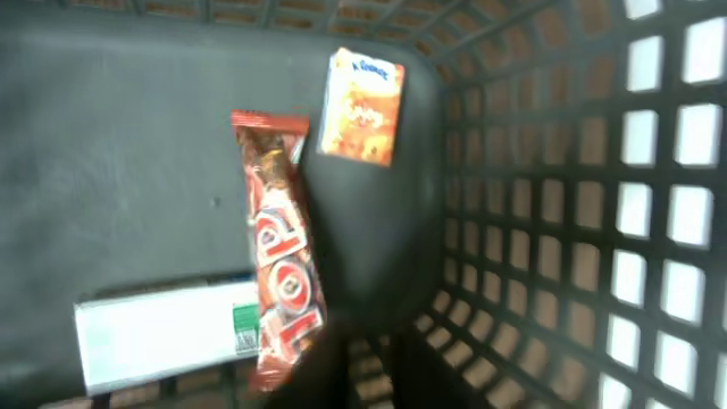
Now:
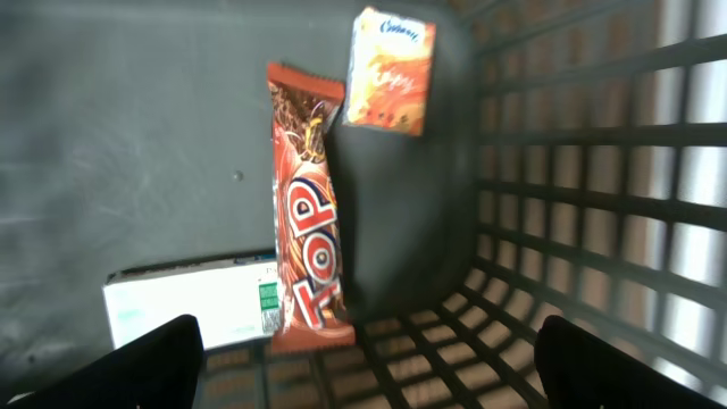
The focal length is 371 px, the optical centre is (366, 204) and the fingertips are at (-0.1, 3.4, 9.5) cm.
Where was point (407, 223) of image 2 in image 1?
[377, 247]
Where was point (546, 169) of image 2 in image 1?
[504, 200]
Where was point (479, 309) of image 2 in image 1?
[444, 329]
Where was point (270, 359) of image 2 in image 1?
[241, 380]
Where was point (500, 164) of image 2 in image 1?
[463, 194]
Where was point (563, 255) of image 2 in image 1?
[519, 278]
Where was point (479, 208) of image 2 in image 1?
[445, 234]
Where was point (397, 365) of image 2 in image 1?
[365, 384]
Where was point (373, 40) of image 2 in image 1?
[347, 77]
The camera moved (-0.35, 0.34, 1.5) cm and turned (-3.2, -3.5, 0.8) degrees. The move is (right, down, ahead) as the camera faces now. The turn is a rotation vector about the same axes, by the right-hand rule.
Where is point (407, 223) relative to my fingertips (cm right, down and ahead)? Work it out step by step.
In image 1: (377, 247)
Lens distortion: small
With the camera's turn undone = (377, 247) rotated by (3.2, 3.5, -0.8) degrees = (400, 226)
Disparity in x = 400 − 407 = -7 px, too small to triangulate
Depth ≈ 28.7 cm
Right of the camera = (x − centre x) × depth ÷ focal length = (407 − 366) × 28.7 ÷ 371 = 3.2 cm
Down from the camera = (y − centre y) × depth ÷ focal length = (223 − 204) × 28.7 ÷ 371 = 1.5 cm
From the fingertips = (right, down, depth) − fingertips = (3.2, 1.5, 28.7) − (-0.1, 3.4, 9.5) = (3.3, -1.9, 19.2) cm
Between the fingers? no
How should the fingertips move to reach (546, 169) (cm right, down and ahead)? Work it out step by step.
In image 1: (504, 200)
Lens distortion: small, but there's too little parallax to triangulate reliably
Depth ≈ 23.2 cm
Right of the camera = (x − centre x) × depth ÷ focal length = (546 − 366) × 23.2 ÷ 371 = 11.3 cm
Down from the camera = (y − centre y) × depth ÷ focal length = (169 − 204) × 23.2 ÷ 371 = -2.2 cm
From the fingertips = (right, down, depth) − fingertips = (11.3, -2.2, 23.2) − (-0.1, 3.4, 9.5) = (11.4, -5.6, 13.7) cm
Between the fingers? no
